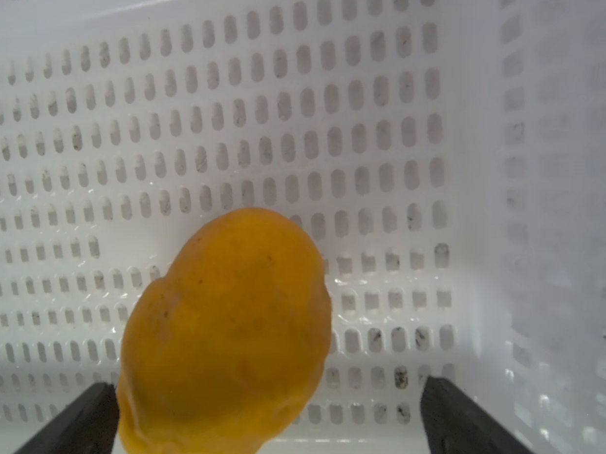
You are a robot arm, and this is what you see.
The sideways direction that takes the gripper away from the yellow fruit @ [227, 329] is right.
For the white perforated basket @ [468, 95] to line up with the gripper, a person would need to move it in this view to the left.
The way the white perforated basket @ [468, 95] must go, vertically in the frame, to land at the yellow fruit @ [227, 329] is down.
